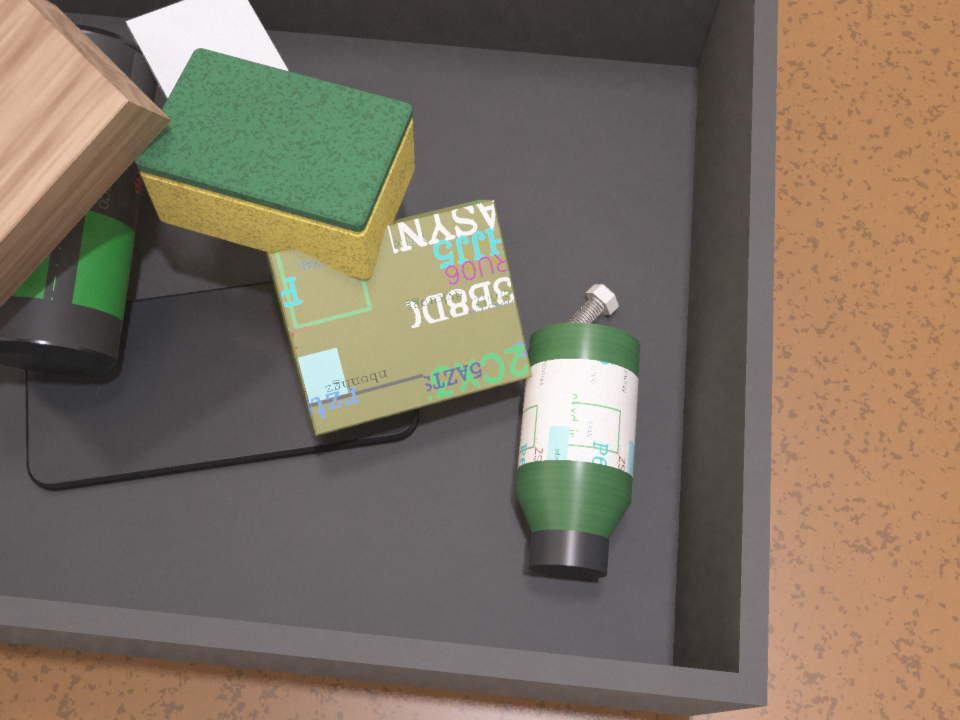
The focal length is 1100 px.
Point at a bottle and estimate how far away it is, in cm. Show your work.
Location: (577, 445)
Edge pixels: (568, 577), (585, 323)
Size in pixels = sqrt((585 - 568)^2 + (577 - 323)^2) = 255 px
Real size ≈ 9.8 cm
Distance = focal length * real size / size in pixels = 1100 * 9.8 / 255 = 42.3 cm
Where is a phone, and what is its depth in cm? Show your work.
Location: (184, 397)
Edge pixels: (201, 291), (226, 466)
Size in pixels = sqrt((226 - 201)^2 + (466 - 291)^2) = 177 px
Real size ≈ 7.8 cm
Distance = focal length * real size / size in pixels = 1100 * 7.8 / 177 = 48.5 cm
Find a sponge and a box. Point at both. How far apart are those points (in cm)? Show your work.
Sponge: pixel (280, 161), depth ≈ 38.5 cm
Box: pixel (404, 319), depth ≈ 41.7 cm
Gap in the image plane ≈ 6.8 cm
Depth gap = 41.7 - 38.5 = 3.2 cm
Total distance = sqrt(gap in the image plane^2 + depth gap^2) = sqrt(6.8^2 + 3.2^2) = 7.5 cm
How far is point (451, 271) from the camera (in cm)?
41.8
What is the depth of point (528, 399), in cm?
43.2
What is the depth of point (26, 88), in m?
0.350
